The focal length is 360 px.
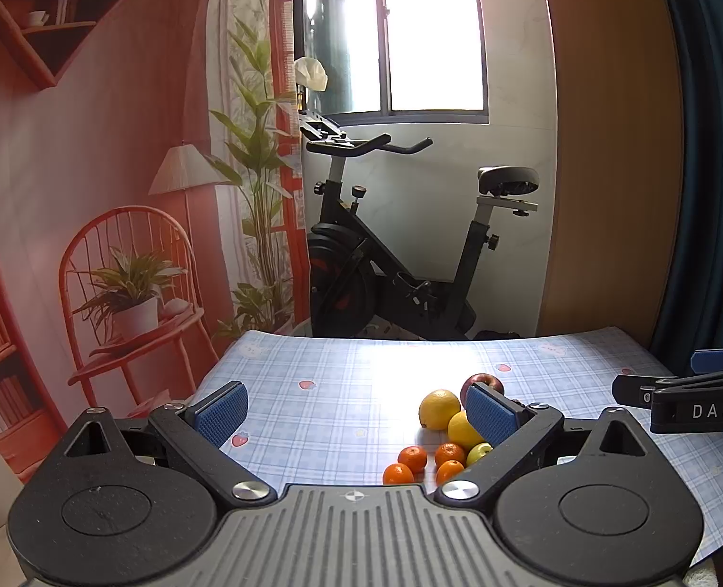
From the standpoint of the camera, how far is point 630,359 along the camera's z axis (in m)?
0.576

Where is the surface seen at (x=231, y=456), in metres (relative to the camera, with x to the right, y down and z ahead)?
(-0.180, 0.225, 0.433)

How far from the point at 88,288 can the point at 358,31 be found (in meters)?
1.628

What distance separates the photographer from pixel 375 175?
153.0cm

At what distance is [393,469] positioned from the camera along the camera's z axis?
0.381 meters

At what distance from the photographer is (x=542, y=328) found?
812 millimetres

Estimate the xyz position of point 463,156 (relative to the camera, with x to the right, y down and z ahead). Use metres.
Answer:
(0.411, -0.552, 1.319)

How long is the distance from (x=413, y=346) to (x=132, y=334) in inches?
27.49

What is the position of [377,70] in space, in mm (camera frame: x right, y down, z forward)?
(78, -1059, 1453)

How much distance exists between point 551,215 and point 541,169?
0.618 feet

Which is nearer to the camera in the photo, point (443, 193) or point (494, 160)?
point (494, 160)

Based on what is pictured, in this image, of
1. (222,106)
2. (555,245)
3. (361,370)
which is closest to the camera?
(361,370)

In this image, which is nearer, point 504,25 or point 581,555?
point 581,555

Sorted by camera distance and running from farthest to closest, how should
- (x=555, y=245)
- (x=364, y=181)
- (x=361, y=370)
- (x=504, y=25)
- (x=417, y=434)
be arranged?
(x=364, y=181) > (x=504, y=25) > (x=555, y=245) > (x=361, y=370) > (x=417, y=434)

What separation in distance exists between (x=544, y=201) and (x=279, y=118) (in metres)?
1.037

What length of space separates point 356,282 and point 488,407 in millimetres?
1300

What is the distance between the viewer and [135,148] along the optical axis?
0.692 m

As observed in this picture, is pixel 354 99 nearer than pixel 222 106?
No

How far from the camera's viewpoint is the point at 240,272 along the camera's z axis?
109.3 centimetres

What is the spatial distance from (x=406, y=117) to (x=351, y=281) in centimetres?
77.6

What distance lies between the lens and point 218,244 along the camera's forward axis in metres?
0.998

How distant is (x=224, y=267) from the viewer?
1034 millimetres

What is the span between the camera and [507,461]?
0.225 ft
